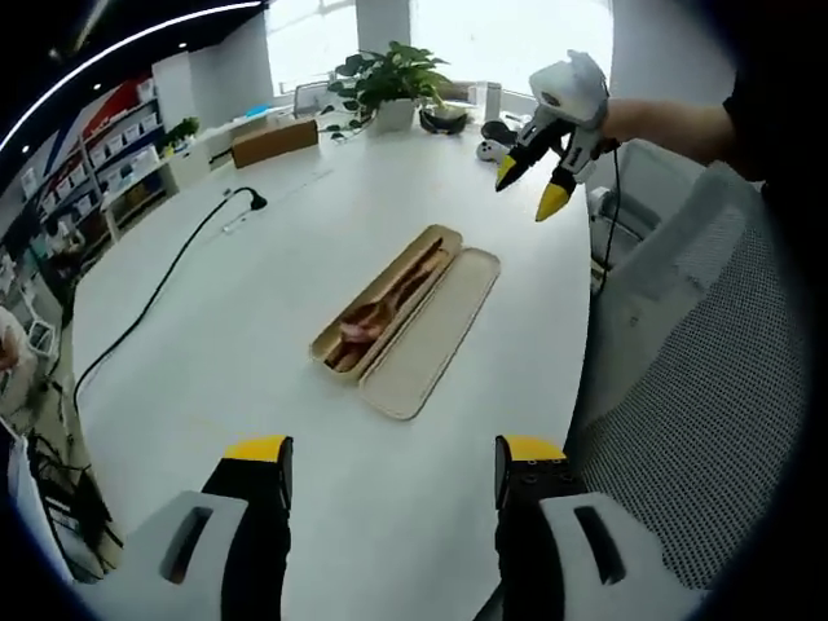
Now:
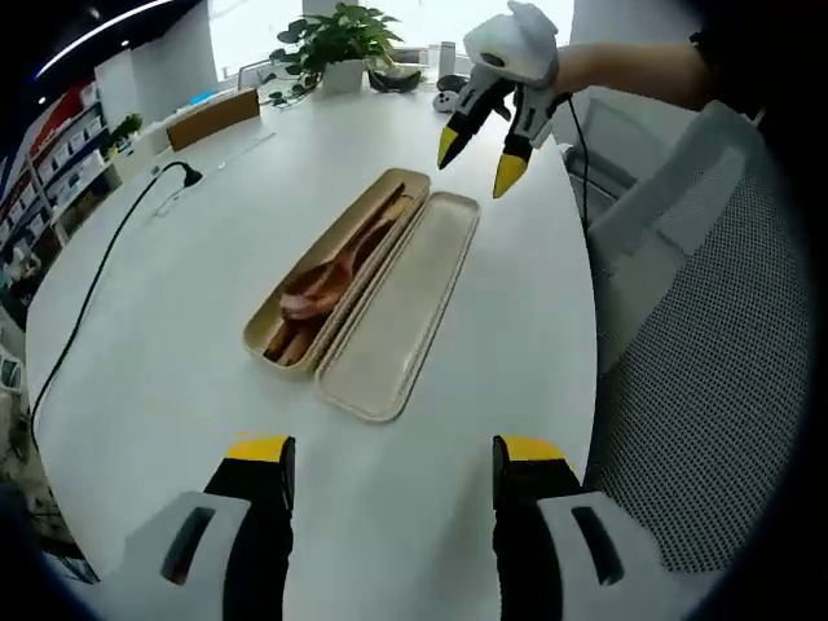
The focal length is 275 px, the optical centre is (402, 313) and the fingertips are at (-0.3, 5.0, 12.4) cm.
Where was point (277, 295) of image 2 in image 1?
[337, 322]
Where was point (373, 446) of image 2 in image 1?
[395, 441]
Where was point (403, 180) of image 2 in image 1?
[441, 235]
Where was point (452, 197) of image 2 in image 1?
[478, 252]
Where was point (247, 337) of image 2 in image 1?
[313, 348]
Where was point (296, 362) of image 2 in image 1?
[348, 371]
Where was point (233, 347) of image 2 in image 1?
[296, 355]
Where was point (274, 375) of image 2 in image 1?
[329, 380]
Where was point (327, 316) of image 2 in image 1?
[374, 341]
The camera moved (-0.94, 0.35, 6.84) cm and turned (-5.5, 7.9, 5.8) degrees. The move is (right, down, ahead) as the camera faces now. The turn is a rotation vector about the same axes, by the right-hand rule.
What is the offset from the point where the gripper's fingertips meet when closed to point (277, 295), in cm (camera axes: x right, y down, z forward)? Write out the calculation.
Match in image 1: (337, 322)
Lens distortion: too large to triangulate
Depth ≈ 17.6 cm
Right of the camera ≈ -8.7 cm
Down from the camera ≈ -1.2 cm
From the fingertips = (right, down, depth) - fingertips = (-8.7, -1.2, 17.6) - (-0.3, 5.0, 12.4) = (-8.4, -6.2, 5.2) cm
Would the fingertips close on that exact spot? no
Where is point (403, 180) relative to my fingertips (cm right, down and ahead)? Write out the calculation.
Match in image 1: (441, 235)
Lens distortion: too large to triangulate
Depth ≈ 27.4 cm
Right of the camera ≈ 0.0 cm
Down from the camera ≈ -14.4 cm
From the fingertips = (right, down, depth) - fingertips = (0.0, -14.4, 27.4) - (-0.3, 5.0, 12.4) = (0.3, -19.4, 15.0) cm
Would the fingertips close on that exact spot? no
